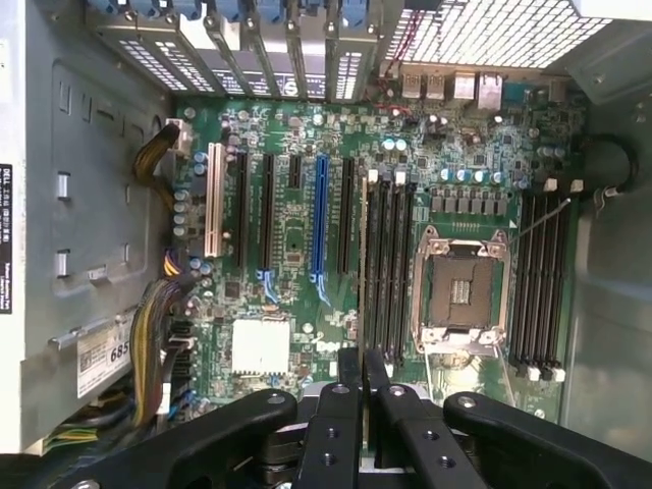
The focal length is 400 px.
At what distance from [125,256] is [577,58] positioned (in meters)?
0.312

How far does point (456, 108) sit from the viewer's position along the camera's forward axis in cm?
30.7

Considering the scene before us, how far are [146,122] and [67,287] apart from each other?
0.131 metres

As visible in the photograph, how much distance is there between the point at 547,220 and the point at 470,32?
16.3 cm

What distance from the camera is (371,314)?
1.042 ft

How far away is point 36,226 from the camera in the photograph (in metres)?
0.176

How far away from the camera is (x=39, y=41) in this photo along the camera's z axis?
172mm

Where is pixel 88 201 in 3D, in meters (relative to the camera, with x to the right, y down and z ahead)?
(-0.127, -0.026, 0.214)

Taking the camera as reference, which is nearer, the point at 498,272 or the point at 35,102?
the point at 35,102

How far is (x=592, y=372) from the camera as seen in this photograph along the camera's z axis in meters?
0.298

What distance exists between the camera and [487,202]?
12.19 inches

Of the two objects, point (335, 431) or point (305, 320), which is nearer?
point (335, 431)

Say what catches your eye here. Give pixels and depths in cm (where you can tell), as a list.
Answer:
- cpu socket (460, 290): 31.9 cm
- green board (294, 152): 31.1 cm
- ram (361, 256)
- blue socket (321, 214): 30.6 cm

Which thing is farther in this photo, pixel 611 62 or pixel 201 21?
pixel 611 62

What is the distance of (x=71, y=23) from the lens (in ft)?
0.627

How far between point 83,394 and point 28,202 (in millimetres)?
113

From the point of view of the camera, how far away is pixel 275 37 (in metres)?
0.214

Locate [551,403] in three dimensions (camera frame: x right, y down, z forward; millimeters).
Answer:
(186, 127, 326)
